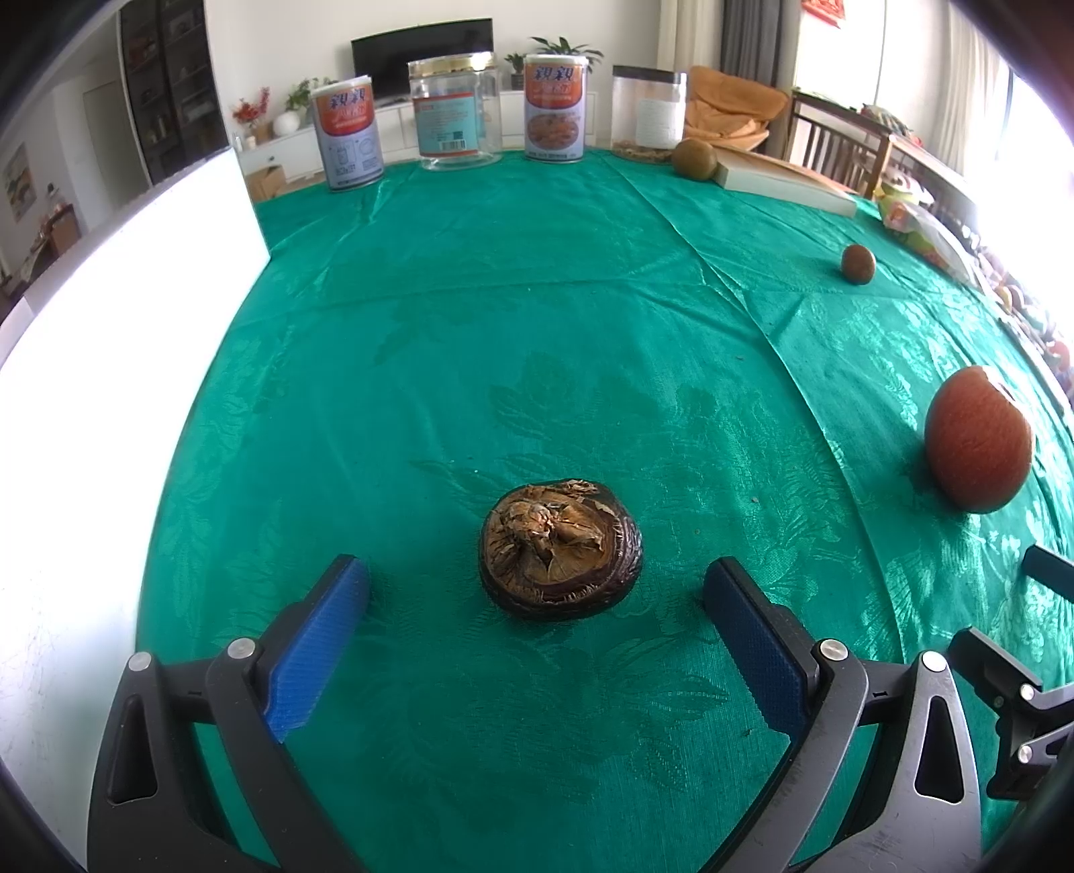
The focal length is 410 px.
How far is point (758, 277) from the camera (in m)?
0.21
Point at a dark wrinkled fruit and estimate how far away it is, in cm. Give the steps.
Position in the image: (561, 546)
Edges: (479, 557), (641, 541)
Size in the image = sqrt((641 - 479)**2 + (557 - 541)**2) = 163 px
Physical size ~ 4.0 cm
Distance from the camera = focal length * physical size / size in the image = 410 * 4.0 / 163 = 10.1 cm
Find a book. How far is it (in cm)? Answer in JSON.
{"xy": [740, 171], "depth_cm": 31.2}
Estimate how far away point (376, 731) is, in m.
0.09
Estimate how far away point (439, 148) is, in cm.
32.4
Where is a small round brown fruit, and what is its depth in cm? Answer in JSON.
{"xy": [859, 264], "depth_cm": 21.1}
